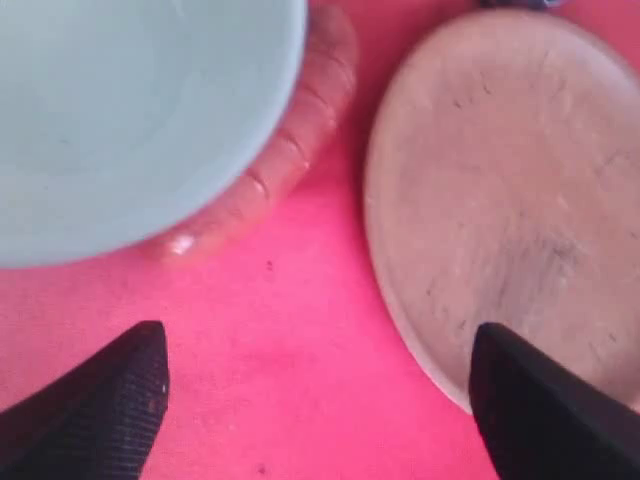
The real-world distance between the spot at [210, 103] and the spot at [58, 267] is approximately 6.4 cm.
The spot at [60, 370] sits 13.9 cm from the camera.
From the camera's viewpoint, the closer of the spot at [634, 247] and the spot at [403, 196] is the spot at [403, 196].
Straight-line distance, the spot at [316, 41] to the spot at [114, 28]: 6.1 cm.
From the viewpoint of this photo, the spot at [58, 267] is 14.1 cm away.
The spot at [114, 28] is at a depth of 15.0 cm.
